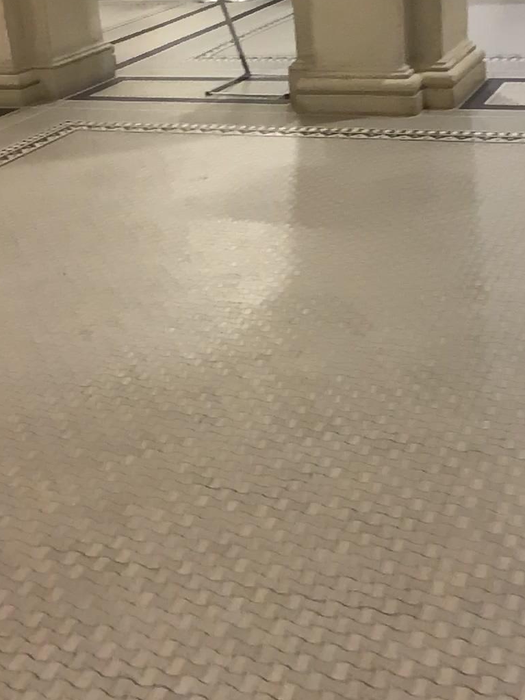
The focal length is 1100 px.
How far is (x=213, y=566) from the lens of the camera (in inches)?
98.5

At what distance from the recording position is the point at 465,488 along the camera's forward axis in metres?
2.66

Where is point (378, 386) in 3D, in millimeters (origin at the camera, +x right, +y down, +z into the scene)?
(331, 103, 3174)

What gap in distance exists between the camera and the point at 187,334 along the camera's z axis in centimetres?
360

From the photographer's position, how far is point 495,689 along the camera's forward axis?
209cm

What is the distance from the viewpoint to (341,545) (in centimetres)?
252

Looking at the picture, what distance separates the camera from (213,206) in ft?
15.6

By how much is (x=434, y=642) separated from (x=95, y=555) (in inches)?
31.7

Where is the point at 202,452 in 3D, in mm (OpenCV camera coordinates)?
(-153, 266, 2927)

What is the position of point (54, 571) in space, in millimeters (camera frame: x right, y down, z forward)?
(-460, 485, 2537)

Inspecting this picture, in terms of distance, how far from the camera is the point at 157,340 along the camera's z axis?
11.7 feet

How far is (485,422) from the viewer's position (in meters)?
2.93

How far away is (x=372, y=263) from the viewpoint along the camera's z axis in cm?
402
